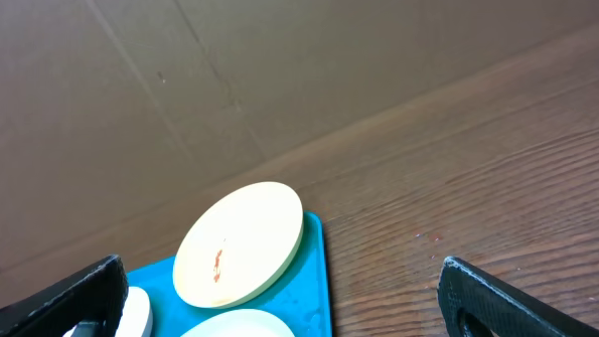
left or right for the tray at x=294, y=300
right

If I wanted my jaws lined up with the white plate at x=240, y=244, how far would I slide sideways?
5.6 centimeters to the left

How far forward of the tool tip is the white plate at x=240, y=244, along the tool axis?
27.0 centimeters

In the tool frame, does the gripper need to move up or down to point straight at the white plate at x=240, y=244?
down

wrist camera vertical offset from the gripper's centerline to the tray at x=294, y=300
19.4 centimeters down

